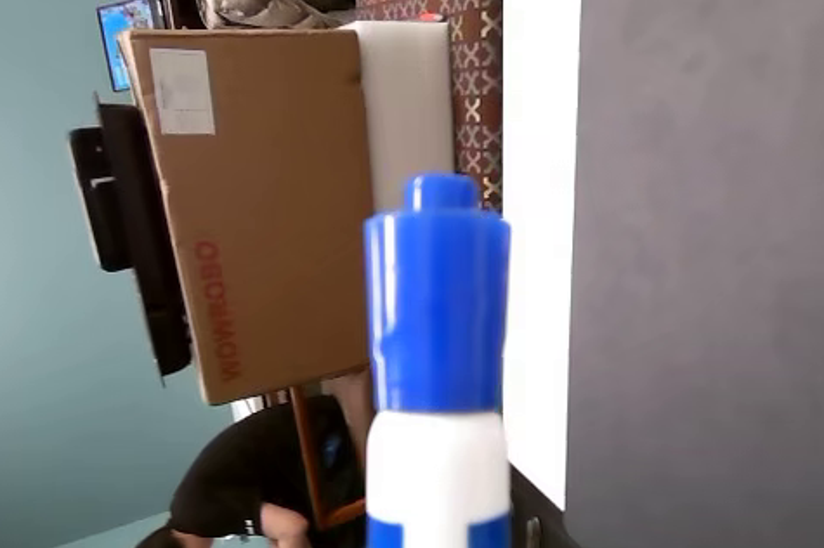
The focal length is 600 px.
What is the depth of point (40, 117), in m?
2.516
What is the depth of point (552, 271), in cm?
39.4
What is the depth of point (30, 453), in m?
2.872
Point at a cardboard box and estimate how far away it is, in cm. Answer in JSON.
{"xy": [252, 111], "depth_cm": 59.5}
